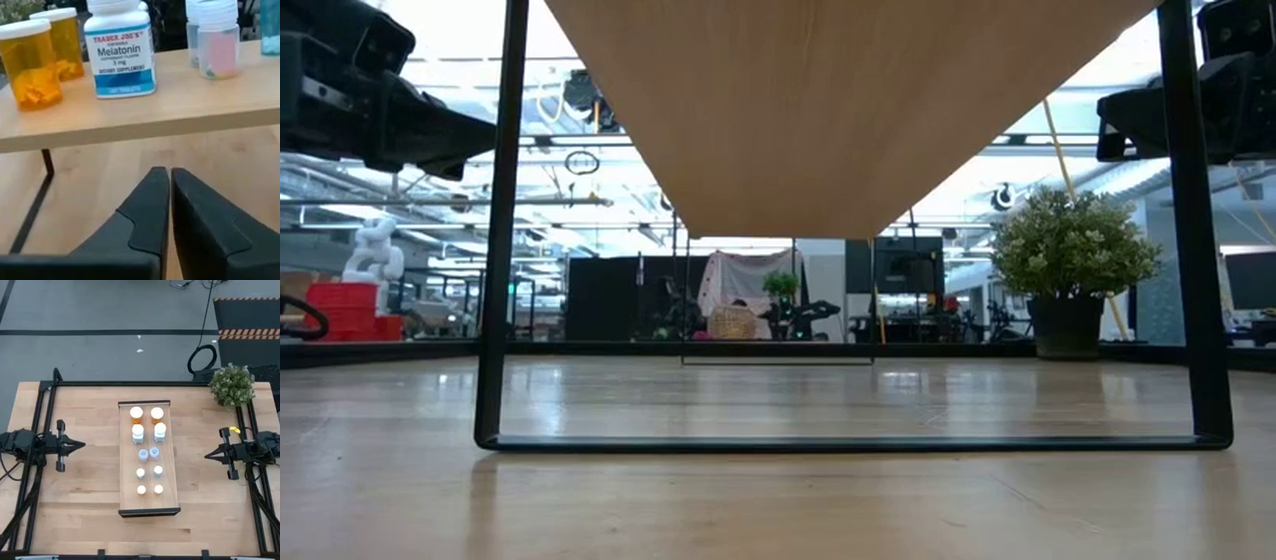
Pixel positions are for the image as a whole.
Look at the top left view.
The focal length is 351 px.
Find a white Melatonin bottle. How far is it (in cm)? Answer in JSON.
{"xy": [118, 42], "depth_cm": 26.1}
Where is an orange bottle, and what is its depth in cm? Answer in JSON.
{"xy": [28, 65], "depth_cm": 27.2}
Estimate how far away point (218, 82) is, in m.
0.280
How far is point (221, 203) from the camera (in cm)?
7.9
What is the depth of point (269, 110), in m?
0.228
